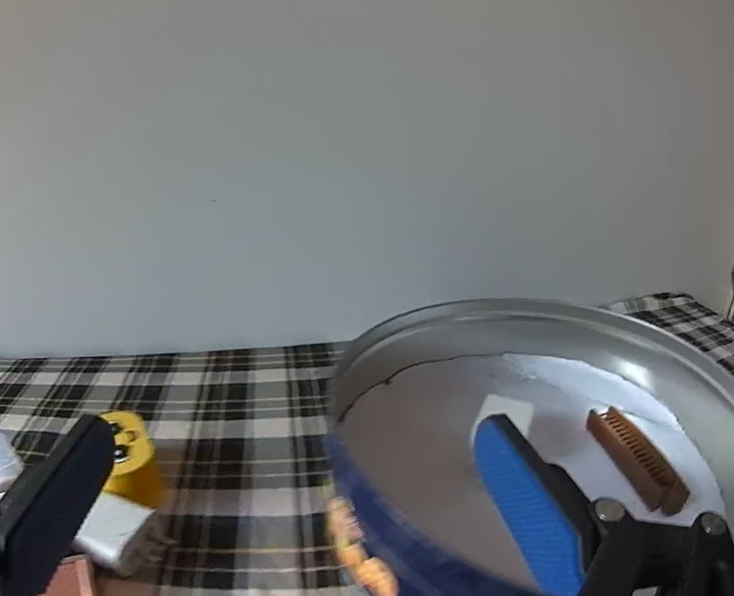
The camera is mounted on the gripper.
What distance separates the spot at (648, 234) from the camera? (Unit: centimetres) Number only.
47.2

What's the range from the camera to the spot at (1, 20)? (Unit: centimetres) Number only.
22.8

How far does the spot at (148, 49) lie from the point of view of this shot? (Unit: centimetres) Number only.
28.4

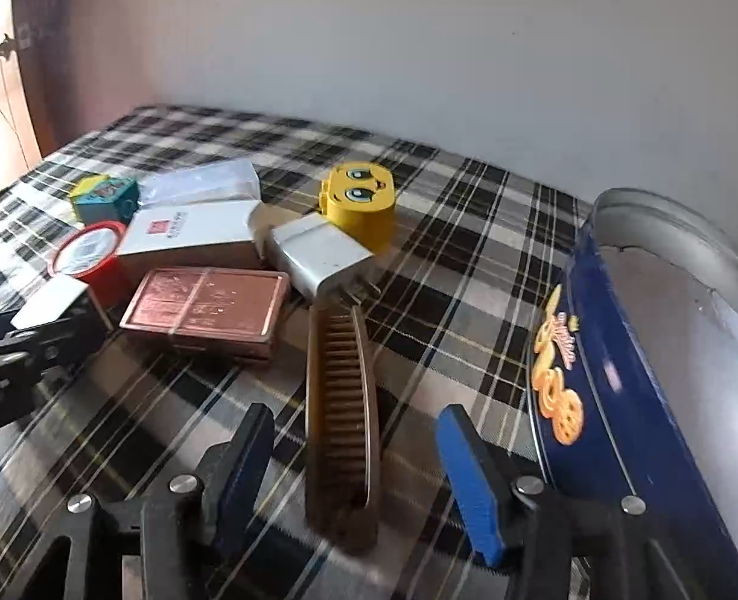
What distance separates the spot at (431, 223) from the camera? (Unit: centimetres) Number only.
24.1

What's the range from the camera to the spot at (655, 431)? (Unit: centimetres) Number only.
7.3

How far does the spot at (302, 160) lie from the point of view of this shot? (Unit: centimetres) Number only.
29.8

